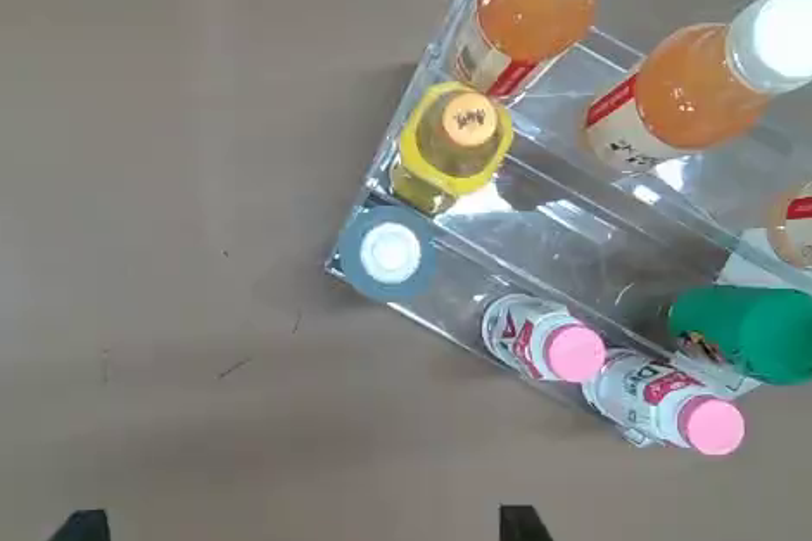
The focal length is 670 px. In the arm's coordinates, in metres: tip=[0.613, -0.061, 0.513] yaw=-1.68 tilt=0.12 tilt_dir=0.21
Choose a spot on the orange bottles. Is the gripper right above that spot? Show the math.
Orange bottles: pixel (695, 89)
Going straight down, the gripper lands at: (360, 332)
Gap right in the picture ~ 0.168 m
Gap up in the picture ~ 0.143 m
Picture right, in the arm's axes = (cos(yaw), sin(yaw)) = (cos(-1.68), sin(-1.68)) = (-0.109, -0.994)
Picture up, in the arm's axes = (-sin(yaw), cos(yaw)) = (0.994, -0.109)
Move = gap right * picture right + gap up * picture up = 0.168 * (-0.109, -0.994) + 0.143 * (0.994, -0.109) = (0.124, -0.183) m
Goal = tip + move = (0.613, -0.061) + (0.124, -0.183) = (0.737, -0.244) m
Length of the move = sqrt(0.124**2 + (-0.183)**2) = 0.221 m
Lined up (within 0.02 m)? 0.221 >= 0.02, so no
